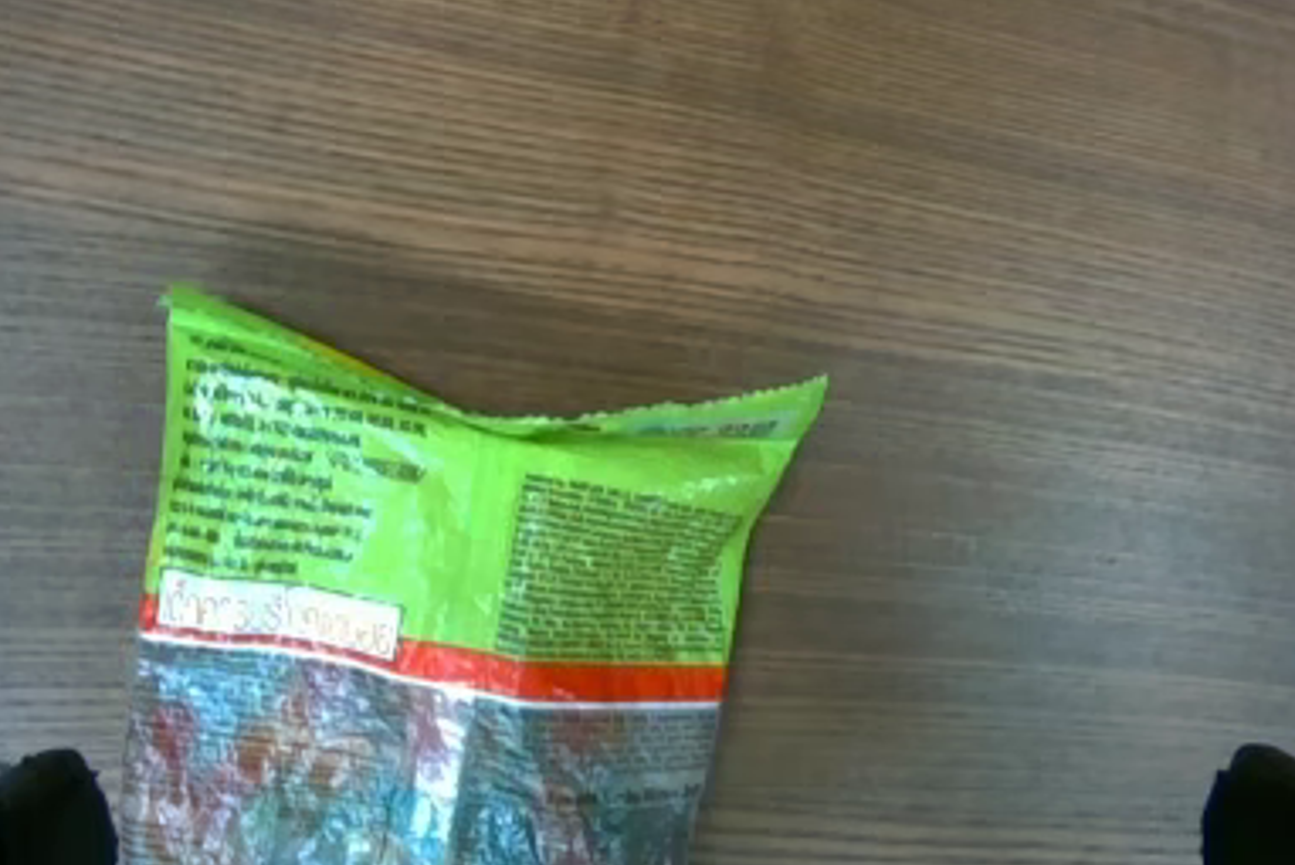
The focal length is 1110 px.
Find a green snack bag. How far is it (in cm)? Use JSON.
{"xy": [439, 591], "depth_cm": 23.0}
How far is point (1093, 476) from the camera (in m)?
0.304
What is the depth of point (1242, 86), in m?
0.312
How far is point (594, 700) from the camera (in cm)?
23.8
